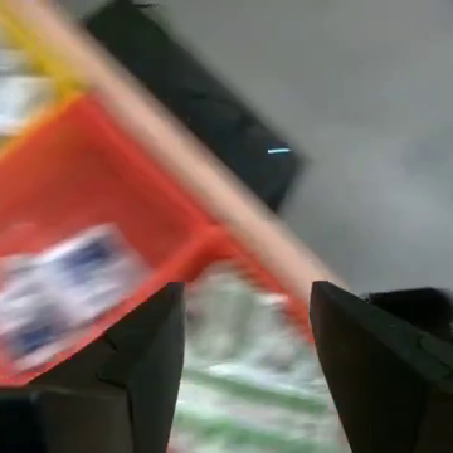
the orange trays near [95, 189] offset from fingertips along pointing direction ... 159 mm
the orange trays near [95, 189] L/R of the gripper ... left
